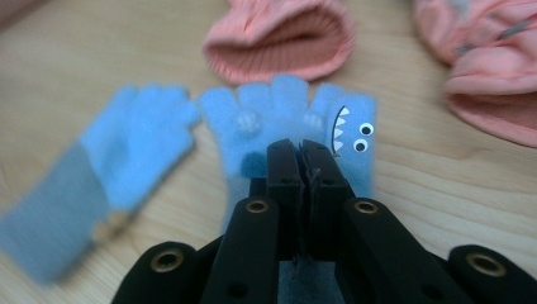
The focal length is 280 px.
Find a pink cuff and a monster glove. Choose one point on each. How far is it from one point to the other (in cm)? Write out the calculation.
Pink cuff: pixel (275, 37), depth ≈ 17.3 cm
Monster glove: pixel (94, 188), depth ≈ 15.3 cm
Offset across the image ≈ 13.8 cm
Depth offset = 17.3 − 15.3 = 2.0 cm
Distance = √(offset across the image² + depth offset²) = √(13.8² + 2.0²) = 13.9 cm
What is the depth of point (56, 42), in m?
0.27
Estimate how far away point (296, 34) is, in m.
0.18
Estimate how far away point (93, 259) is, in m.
0.14
